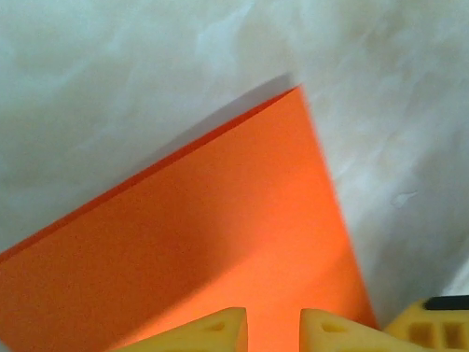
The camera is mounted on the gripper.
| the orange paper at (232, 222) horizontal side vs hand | left |
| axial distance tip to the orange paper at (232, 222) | 2.5 cm |
